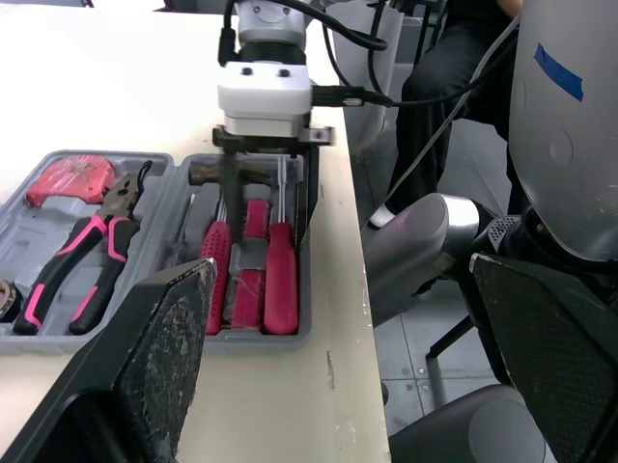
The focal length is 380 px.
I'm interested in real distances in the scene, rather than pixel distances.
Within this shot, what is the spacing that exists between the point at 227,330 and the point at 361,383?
89mm

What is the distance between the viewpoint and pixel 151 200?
0.311 m

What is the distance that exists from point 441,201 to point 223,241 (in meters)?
0.258

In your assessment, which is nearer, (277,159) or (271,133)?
(271,133)

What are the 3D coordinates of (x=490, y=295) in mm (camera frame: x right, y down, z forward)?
(46, 16, 97)

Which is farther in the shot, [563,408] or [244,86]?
[244,86]

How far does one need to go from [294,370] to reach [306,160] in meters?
0.144

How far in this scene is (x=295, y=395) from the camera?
0.226 m

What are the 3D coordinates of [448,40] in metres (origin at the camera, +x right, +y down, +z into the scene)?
(0.370, -0.517, 1.009)

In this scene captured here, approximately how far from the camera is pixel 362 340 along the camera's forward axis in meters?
0.254

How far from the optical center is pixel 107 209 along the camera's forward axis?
30.3 centimetres

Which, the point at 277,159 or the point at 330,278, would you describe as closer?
the point at 330,278

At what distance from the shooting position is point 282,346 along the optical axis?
0.232m

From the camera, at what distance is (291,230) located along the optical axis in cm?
29.2

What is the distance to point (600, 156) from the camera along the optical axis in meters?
0.184

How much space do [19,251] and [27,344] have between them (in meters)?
0.085

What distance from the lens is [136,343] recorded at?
6.1cm

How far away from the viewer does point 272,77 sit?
199mm

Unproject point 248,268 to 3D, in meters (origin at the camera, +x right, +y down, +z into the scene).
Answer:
(-0.042, 0.025, 0.264)

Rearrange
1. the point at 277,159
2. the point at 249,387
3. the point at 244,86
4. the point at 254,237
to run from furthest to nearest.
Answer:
the point at 277,159 → the point at 254,237 → the point at 249,387 → the point at 244,86

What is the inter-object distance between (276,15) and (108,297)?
21.2 centimetres

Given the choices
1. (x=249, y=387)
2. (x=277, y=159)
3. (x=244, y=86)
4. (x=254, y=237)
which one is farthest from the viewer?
(x=277, y=159)

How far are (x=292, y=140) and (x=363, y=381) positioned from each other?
15.4 cm
